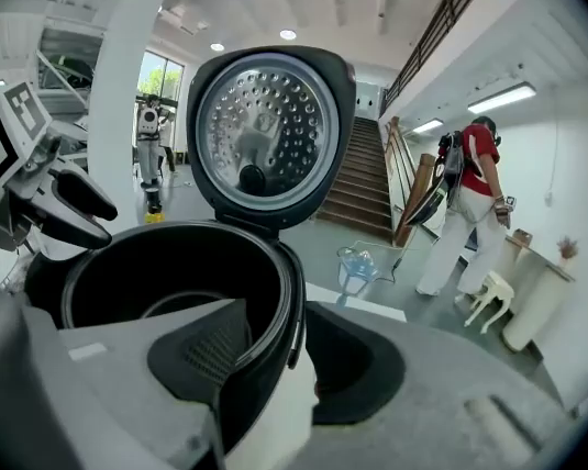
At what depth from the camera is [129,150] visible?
65.1 cm

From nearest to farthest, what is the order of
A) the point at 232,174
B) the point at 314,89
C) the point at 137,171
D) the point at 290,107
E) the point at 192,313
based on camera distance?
1. the point at 192,313
2. the point at 314,89
3. the point at 290,107
4. the point at 232,174
5. the point at 137,171

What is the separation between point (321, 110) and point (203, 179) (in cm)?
22.0

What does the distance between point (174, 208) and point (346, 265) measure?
2489 mm

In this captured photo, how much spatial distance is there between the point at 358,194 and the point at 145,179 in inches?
153.70

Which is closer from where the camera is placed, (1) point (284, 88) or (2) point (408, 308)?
(1) point (284, 88)

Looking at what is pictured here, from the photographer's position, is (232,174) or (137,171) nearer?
(232,174)

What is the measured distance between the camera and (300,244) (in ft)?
5.753

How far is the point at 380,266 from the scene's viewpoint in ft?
5.362

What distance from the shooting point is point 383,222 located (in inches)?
94.93

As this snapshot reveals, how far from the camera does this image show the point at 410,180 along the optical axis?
7.141 feet

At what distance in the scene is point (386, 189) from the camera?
277.3 cm

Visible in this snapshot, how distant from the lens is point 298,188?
0.232 meters

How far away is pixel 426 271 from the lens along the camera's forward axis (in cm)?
126.4

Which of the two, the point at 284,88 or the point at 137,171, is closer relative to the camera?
the point at 284,88

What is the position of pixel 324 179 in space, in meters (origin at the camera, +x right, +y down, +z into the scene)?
(0.041, -0.072, 0.209)

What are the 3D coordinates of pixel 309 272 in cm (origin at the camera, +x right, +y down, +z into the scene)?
(12.9, 31.4, 137.6)

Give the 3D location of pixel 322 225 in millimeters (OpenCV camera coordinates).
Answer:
(391, -125, 2269)

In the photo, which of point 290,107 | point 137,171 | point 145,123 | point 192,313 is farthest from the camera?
point 137,171

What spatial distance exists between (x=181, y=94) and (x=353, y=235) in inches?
280.00

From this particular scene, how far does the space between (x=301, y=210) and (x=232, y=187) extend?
0.417 ft

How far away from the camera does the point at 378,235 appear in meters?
2.317

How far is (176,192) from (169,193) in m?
0.135
